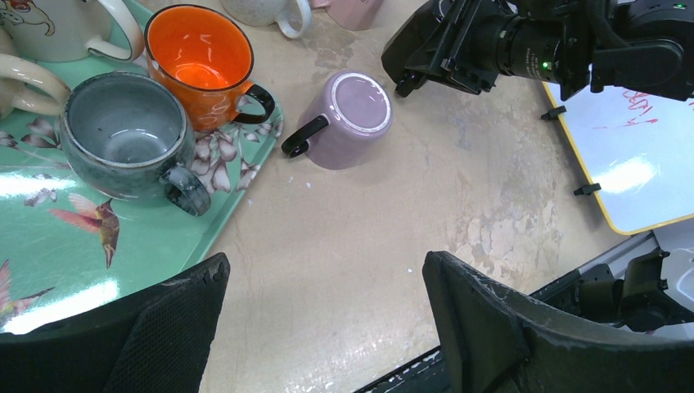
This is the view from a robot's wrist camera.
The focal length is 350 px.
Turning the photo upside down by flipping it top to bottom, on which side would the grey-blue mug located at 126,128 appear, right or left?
left
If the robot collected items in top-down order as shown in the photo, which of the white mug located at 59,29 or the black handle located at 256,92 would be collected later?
the black handle
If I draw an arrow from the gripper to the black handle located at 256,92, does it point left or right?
left
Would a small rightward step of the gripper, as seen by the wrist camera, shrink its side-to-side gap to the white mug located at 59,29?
no
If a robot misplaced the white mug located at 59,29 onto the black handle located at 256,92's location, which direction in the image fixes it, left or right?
left
